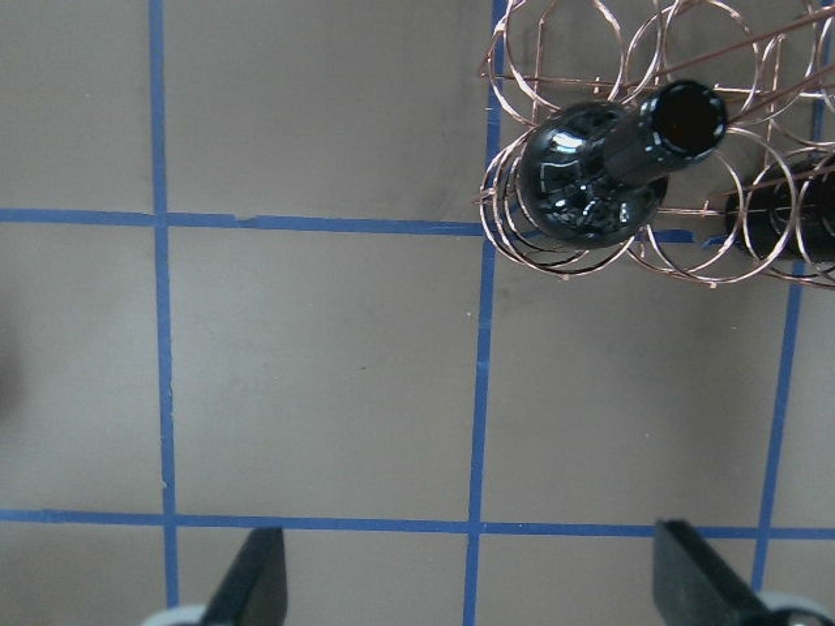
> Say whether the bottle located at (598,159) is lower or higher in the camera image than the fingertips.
Higher
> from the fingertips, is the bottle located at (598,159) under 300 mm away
Yes
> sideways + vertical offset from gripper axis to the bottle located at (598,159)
62 mm to the right, 114 mm up
